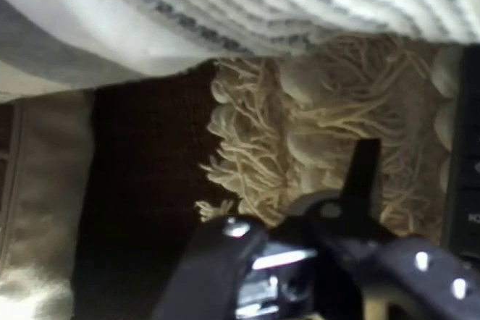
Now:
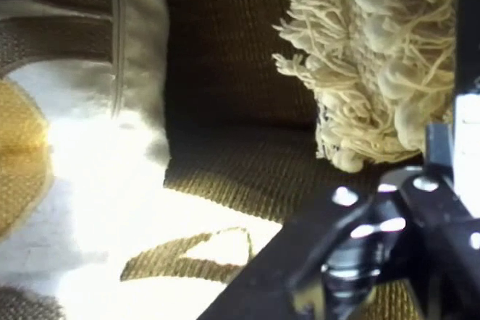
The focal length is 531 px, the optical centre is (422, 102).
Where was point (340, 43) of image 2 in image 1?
[276, 191]
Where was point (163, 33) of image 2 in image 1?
[83, 161]
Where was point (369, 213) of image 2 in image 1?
on the gripper
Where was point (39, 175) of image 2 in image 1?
out of view
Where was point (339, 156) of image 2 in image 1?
hidden
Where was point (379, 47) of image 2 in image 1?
hidden
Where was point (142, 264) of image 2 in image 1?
out of view
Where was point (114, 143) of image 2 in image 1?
out of view
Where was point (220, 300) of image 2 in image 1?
on the gripper
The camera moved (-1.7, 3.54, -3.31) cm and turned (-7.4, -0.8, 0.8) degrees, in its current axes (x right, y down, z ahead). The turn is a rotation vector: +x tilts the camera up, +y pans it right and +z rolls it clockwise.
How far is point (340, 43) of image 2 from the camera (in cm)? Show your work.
Match in image 1: (276, 191)
Lens distortion: small
Corrected for the turn = (276, 191) rotated by (7.4, 0.8, -0.8) degrees = (287, 123)
Shift in y = 123 - 43 = 80 px
Pixels from centre = 123 - 102 = 21 px
Depth = (focal length × move down - pixels from centre × move ahead) / shift = (531 × 3.54 - 21 × (-3.31)) / 80 = (1879.74 - (-69.51)) / 80 = 1949.25 / 80 = 24.4 cm
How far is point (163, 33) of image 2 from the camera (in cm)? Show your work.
Match in image 1: (83, 161)
Lens distortion: small
Corrected for the turn = (83, 161) rotated by (7.4, 0.8, -0.8) degrees = (96, 97)
Shift in x = 96 - 163 = -67 px
Pixels from centre = 96 - 422 = -326 px
Depth = (focal length × move right - pixels from centre × move ahead) / shift = (531 × (-1.7) - (-326) × (-3.31)) / (-67) = (-902.7 - 1079.06) / (-67) = -1981.76 / (-67) = 29.6 cm
